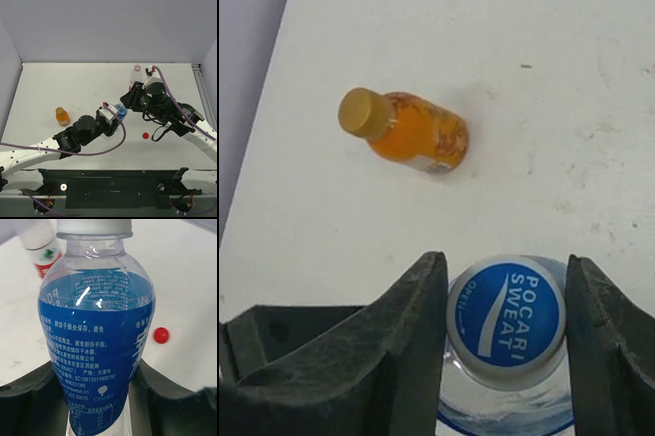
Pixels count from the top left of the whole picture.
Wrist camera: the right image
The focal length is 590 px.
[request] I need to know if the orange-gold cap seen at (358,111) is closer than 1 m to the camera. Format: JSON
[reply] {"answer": true}
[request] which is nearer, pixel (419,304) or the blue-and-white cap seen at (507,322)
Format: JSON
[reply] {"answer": "pixel (419,304)"}
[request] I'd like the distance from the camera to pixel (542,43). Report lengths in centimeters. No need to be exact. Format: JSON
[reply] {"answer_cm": 53}
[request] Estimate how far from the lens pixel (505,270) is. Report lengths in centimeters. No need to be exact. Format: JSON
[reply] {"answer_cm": 14}
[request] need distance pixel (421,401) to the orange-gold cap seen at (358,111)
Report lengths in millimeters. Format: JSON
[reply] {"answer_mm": 407}
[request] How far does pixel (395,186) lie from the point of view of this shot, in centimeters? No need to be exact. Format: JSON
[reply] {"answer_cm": 62}
